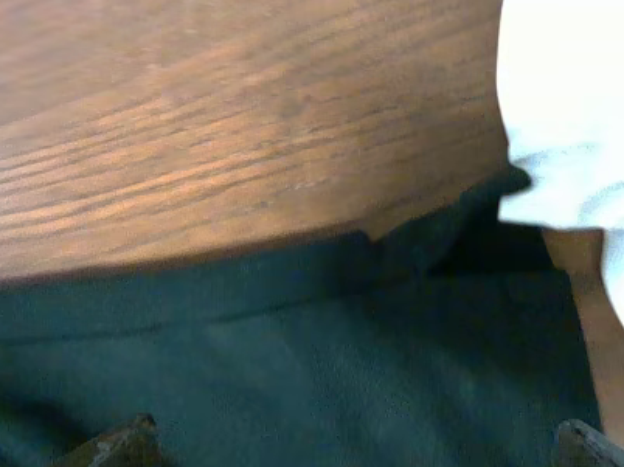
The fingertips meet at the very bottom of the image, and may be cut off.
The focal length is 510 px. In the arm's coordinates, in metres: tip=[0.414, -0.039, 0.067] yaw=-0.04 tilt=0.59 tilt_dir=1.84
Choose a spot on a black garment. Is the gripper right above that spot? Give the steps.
Black garment: pixel (354, 370)
Going straight down, the gripper lands at: (399, 410)
Gap right in the image ~ -0.015 m
Gap up in the image ~ 0.012 m
Image right, in the arm's axes = (cos(yaw), sin(yaw)) = (cos(-0.04), sin(-0.04)) = (0.999, -0.040)
Image up, in the arm's axes = (-sin(yaw), cos(yaw)) = (0.040, 0.999)
Move = gap right * image right + gap up * image up = -0.015 * (0.999, -0.040) + 0.012 * (0.040, 0.999) = (-0.015, 0.013) m
Target = tip + move = (0.414, -0.039) + (-0.015, 0.013) = (0.399, -0.026) m
Distance to move = sqrt((-0.015)**2 + 0.013**2) = 0.01985 m
Lined up (within 0.02 m)? 0.01985 < 0.02, so yes
